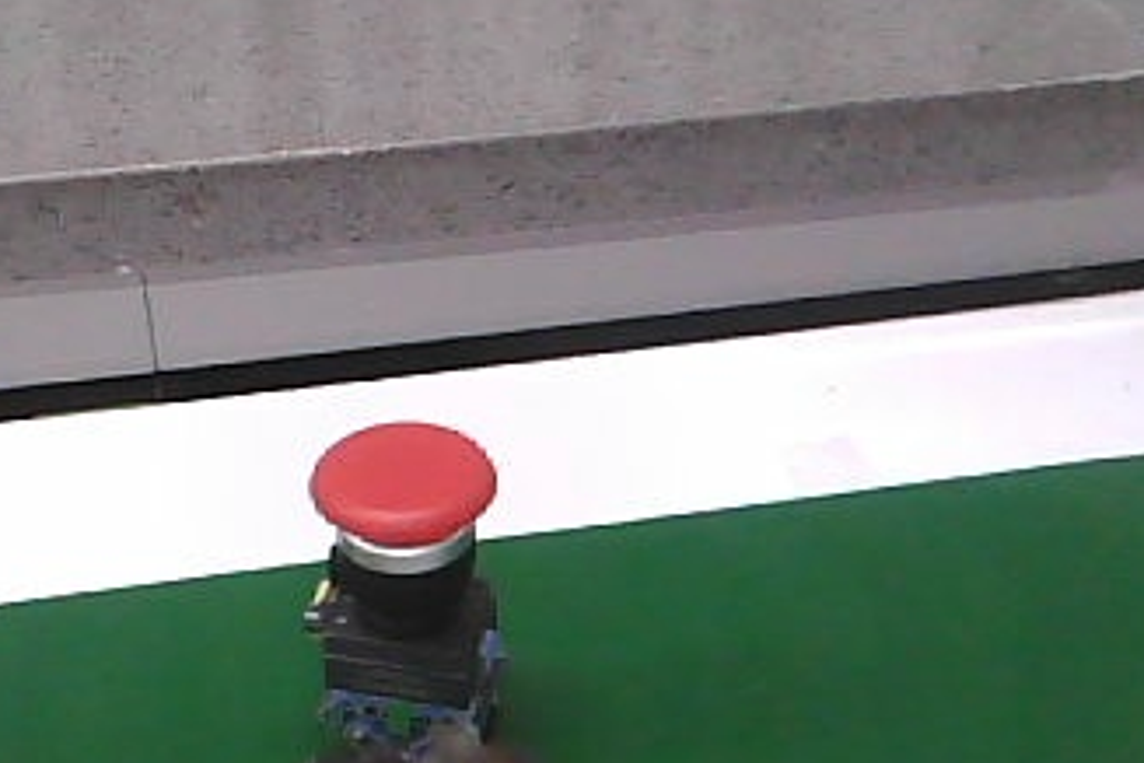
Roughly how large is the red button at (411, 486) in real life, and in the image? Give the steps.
True size: about 3.8 cm
Opposite edges: (313, 486), (495, 486)
Apparent size = 495 - 313 = 182 px
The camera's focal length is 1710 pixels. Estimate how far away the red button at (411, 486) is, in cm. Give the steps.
Distance = focal length * true size / apparent size = 1710 * 3.8 / 182 = 35.7 cm
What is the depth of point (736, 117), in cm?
60.1
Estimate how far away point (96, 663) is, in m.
0.416
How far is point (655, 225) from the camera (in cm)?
62.2
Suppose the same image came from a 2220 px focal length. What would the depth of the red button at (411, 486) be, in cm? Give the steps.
Distance = focal length * true size / apparent size = 2220 * 3.8 / 182 = 46.4 cm
